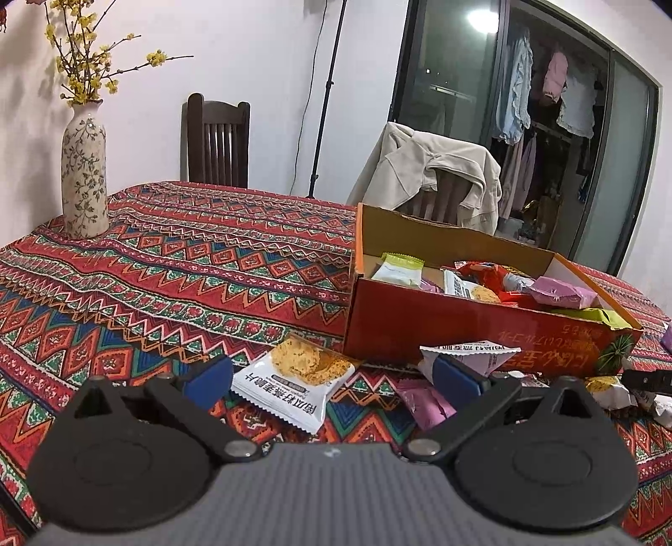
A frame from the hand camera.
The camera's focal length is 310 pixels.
Looking at this photo, is the box at pixel (441,332) or the vase at pixel (84,168) farther from where the picture was taken?
a) the box b) the vase
b) the vase
Need the closer of the surface at (485,124) and the surface at (114,156) to the camera.
a) the surface at (114,156) b) the surface at (485,124)
a) the surface at (114,156)
Can you see whether the surface at (588,336) or the surface at (532,66) is farther from the camera?
a) the surface at (588,336) b) the surface at (532,66)
b) the surface at (532,66)
From where the camera stands, is the surface at (488,67) or the surface at (280,370) closer?
a) the surface at (280,370) b) the surface at (488,67)
a) the surface at (280,370)
Kindly provide the distance between the box at pixel (441,332) and the surface at (114,156).
a) 65 centimeters b) 141 centimeters
a) 65 centimeters
How far is the surface at (334,66) from me, looking through this camera?
a) 69 centimeters b) 148 centimeters
b) 148 centimeters
